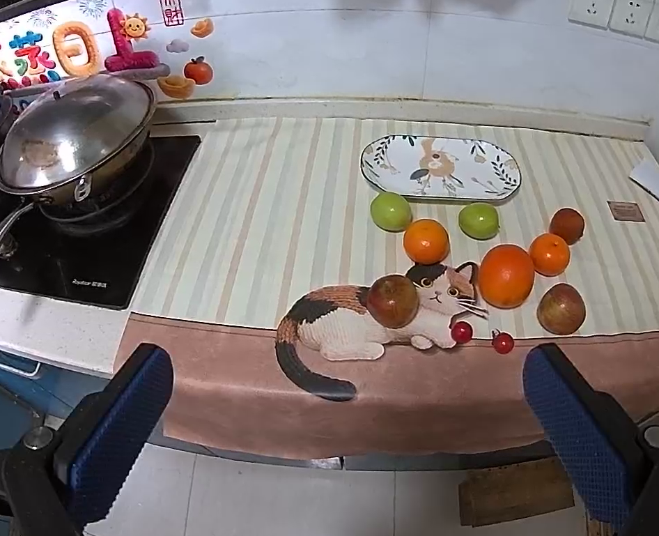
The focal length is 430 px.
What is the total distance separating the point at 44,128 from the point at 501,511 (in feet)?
4.045

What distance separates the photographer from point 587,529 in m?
0.939

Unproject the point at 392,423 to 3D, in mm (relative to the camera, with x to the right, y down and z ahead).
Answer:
(79, 202, 523)

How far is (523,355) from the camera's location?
0.510 meters

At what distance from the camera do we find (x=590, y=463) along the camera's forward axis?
74 millimetres

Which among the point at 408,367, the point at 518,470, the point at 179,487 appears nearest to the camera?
the point at 408,367

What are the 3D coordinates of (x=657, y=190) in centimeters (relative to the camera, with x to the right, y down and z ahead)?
(65.6, -13.6, 66.0)

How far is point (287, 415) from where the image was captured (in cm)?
52.8

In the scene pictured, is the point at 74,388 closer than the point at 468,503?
Yes

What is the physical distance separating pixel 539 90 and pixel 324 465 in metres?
1.085

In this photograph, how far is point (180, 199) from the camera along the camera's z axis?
709 mm

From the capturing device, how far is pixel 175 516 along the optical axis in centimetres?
106.7

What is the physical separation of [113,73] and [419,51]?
0.642m

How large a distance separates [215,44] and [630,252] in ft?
2.775

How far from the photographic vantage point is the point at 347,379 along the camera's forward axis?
509 millimetres

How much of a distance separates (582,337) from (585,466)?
53.1cm

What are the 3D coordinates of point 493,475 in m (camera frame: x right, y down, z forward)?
(0.403, 0.534, 0.935)

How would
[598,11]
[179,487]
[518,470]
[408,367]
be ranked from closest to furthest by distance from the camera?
[408,367] < [598,11] < [518,470] < [179,487]

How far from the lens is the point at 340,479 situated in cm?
113.0

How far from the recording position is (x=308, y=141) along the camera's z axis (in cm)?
78.7

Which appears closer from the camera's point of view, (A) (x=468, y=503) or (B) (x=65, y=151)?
(B) (x=65, y=151)

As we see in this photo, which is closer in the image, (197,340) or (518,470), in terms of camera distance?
(197,340)

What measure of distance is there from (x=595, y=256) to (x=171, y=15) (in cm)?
86.9
